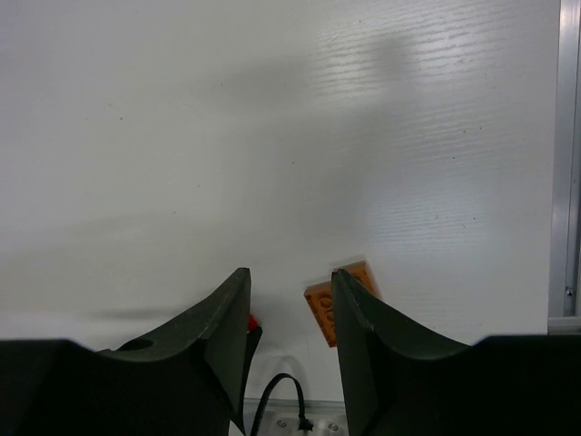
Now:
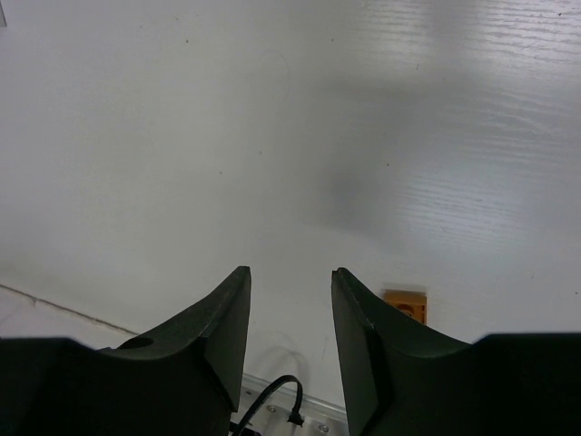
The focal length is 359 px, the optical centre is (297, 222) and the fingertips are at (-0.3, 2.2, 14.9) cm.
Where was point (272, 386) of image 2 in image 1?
[270, 386]
